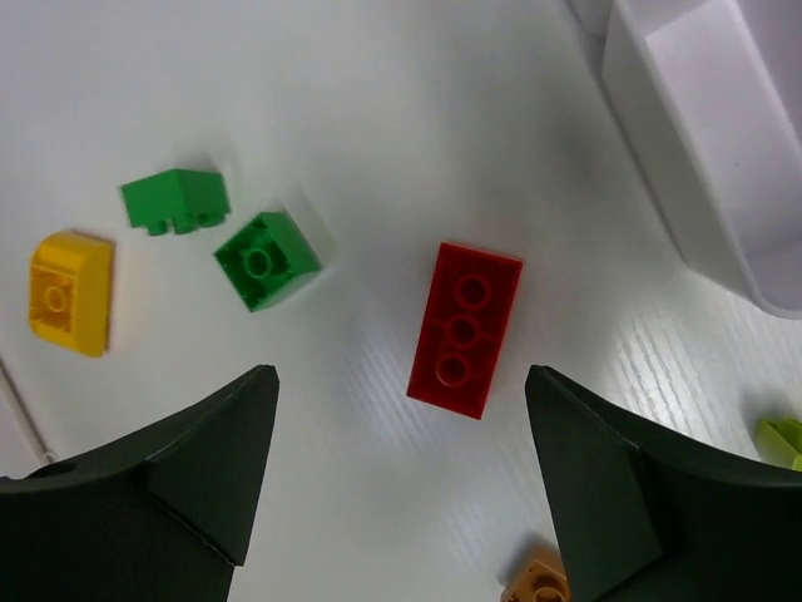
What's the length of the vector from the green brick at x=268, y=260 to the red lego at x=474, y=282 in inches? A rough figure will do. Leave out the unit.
3
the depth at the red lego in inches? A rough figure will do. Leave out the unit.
7
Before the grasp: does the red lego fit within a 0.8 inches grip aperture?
no
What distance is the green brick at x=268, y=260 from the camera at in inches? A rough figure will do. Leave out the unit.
8
